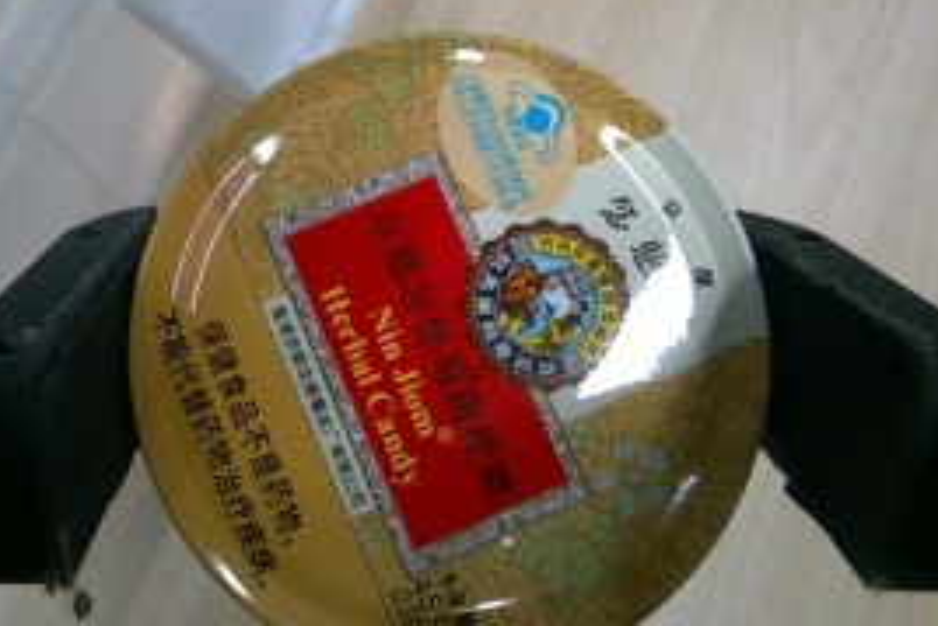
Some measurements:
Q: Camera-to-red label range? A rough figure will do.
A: About 8 cm
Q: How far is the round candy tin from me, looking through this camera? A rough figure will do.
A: About 8 cm
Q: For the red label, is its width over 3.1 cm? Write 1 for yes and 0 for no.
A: 0
